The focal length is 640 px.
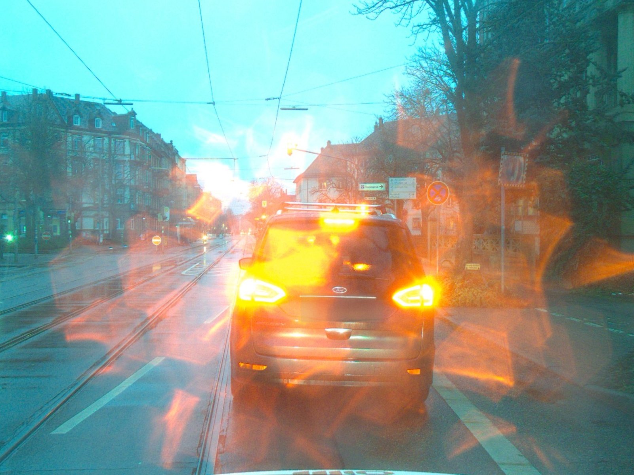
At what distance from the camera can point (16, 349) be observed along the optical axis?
839cm

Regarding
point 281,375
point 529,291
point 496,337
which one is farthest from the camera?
point 529,291

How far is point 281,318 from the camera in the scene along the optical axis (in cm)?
520

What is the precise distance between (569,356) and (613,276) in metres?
9.30

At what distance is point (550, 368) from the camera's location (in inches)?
313

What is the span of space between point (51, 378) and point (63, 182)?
58.4 m

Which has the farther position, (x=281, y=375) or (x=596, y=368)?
(x=596, y=368)

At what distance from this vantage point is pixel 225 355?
16.9 feet

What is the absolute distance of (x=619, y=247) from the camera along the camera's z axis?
22.0m

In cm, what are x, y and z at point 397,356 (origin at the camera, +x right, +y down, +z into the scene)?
(65, 91, 517)

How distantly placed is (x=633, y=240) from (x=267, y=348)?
2006cm

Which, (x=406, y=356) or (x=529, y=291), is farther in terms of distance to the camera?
(x=529, y=291)

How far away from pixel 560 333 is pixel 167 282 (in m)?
39.0

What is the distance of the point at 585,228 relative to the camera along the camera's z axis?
53.4 ft

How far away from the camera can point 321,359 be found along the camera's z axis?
16.7 ft

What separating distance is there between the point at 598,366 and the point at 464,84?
8190 millimetres

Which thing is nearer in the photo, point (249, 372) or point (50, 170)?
point (249, 372)

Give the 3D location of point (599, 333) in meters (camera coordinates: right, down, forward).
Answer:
(4.53, 1.46, 10.31)

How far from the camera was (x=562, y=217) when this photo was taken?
652 inches

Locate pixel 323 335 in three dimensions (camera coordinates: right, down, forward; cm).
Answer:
(6, 75, 518)

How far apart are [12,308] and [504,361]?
10.1 m

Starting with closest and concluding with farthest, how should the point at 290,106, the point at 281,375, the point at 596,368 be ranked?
1. the point at 281,375
2. the point at 596,368
3. the point at 290,106

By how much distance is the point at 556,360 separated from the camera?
8292mm
